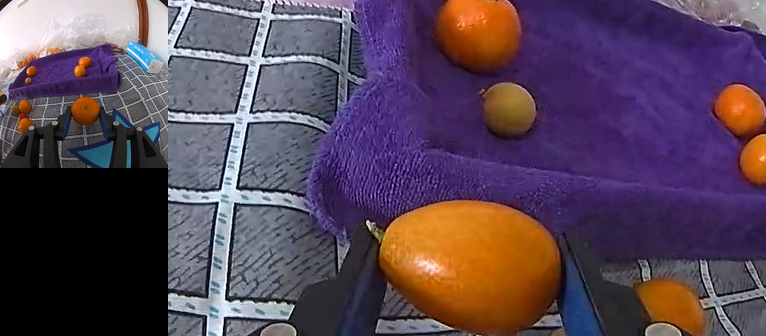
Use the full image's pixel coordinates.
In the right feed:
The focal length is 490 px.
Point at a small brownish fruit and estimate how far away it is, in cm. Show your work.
Pixel: (510, 109)
Edges: (507, 82), (512, 138)
Size in pixels = sqrt((512 - 507)**2 + (138 - 82)**2) = 56 px
Actual size ~ 2.5 cm
Distance from the camera = focal length * actual size / size in pixels = 490 * 2.5 / 56 = 21.9 cm
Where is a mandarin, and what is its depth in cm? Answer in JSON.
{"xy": [478, 29], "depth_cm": 23.0}
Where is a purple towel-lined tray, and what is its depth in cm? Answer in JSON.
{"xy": [605, 202], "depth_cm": 16.9}
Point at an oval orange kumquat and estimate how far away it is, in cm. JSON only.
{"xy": [474, 266], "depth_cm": 9.8}
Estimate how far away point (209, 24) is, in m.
0.207
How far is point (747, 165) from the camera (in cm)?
27.3
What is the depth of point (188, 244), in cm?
12.7
